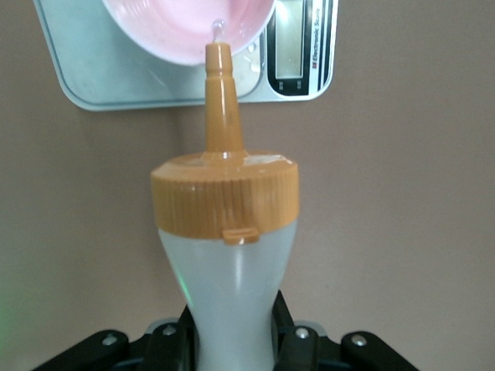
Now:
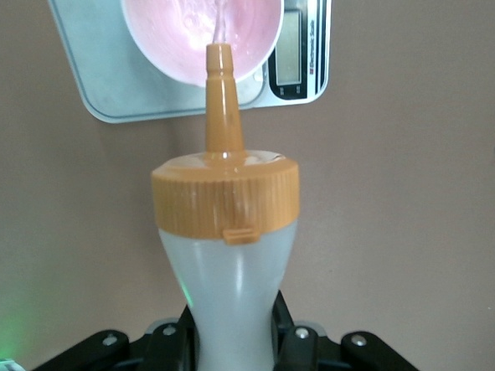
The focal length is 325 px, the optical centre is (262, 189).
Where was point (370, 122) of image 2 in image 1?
[376, 125]
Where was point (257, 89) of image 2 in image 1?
[253, 81]
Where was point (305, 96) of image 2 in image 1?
[306, 93]
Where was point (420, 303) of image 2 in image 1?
[420, 323]
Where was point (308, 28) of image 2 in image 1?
[313, 17]
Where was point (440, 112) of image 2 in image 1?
[453, 118]
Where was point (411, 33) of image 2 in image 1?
[425, 30]
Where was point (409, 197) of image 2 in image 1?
[415, 209]
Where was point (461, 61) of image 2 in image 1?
[478, 63]
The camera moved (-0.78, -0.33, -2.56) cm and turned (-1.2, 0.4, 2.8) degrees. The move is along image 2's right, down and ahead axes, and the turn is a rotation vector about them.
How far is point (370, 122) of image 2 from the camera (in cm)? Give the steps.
Match in image 1: (376, 125)
Lens distortion: small
Corrected for the turn = (376, 125) rotated by (1.2, -0.4, -2.8) degrees = (371, 113)
Shift in y = 113 - 122 = -9 px, too small to triangulate
Estimated depth ≈ 32.5 cm
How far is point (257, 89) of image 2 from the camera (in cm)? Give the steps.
Match in image 1: (253, 81)
Lens distortion: small
Corrected for the turn = (253, 81) rotated by (1.2, -0.4, -2.8) degrees = (245, 74)
Shift in y = 74 - 89 = -15 px
Pixels from centre = 74 - 189 = -115 px
Depth = (focal length × move down - pixels from centre × move ahead) / shift = (325 × (-0.33) - (-115) × (-2.56)) / (-15) = (-107.25 - 294.4) / (-15) = -401.65 / (-15) = 26.8 cm
